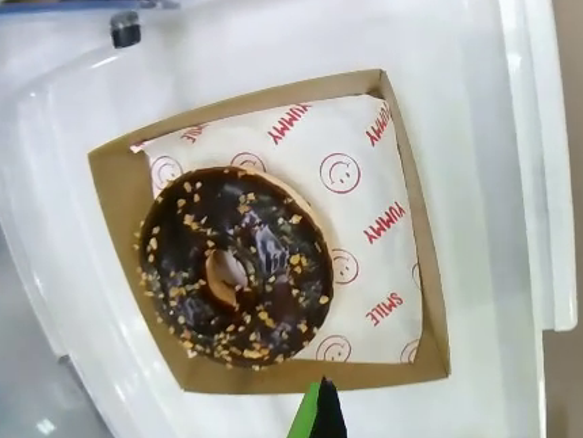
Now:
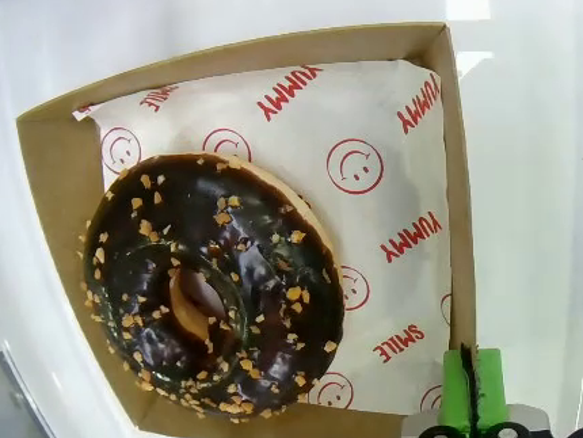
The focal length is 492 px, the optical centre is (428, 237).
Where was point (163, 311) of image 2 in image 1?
[201, 283]
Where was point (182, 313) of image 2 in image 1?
[215, 286]
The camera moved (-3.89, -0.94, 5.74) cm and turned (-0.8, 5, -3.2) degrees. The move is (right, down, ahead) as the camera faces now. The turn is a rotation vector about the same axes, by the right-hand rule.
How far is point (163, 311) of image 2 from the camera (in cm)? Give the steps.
Same point in image 1: (201, 283)
Lens distortion: too large to triangulate
Depth by eye ≈ 13.5 cm
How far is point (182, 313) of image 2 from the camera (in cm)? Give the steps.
Same point in image 1: (215, 286)
Lens distortion: too large to triangulate
Depth by eye ≈ 13.9 cm
